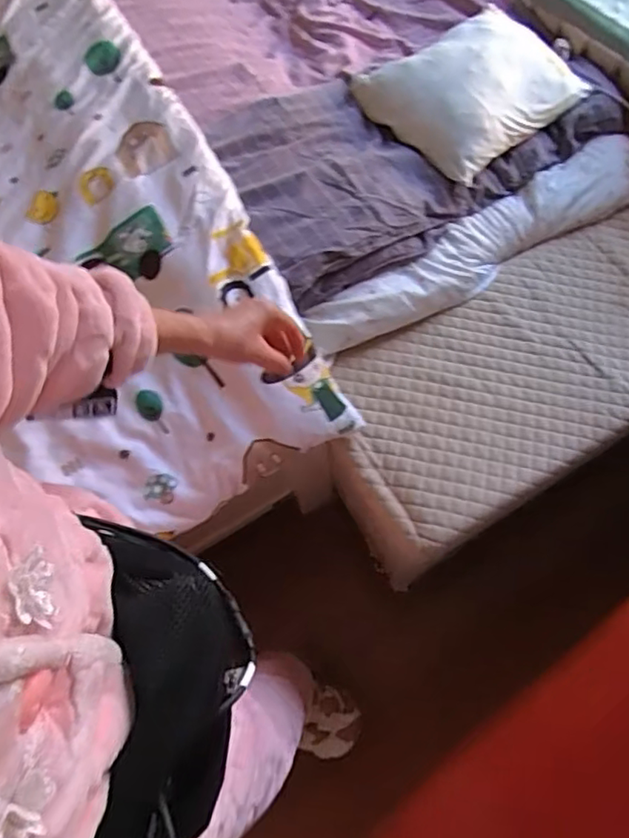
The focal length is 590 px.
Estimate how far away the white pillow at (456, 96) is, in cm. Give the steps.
Opposite edges: (398, 139), (536, 34)
Physical span ≈ 33.9 cm
Span in the image = √((536 - 398)² + (139 - 34)²) = 173 px
Distance = focal length · physical span / span in the image = 590 · 33.9 / 173 = 115.6 cm
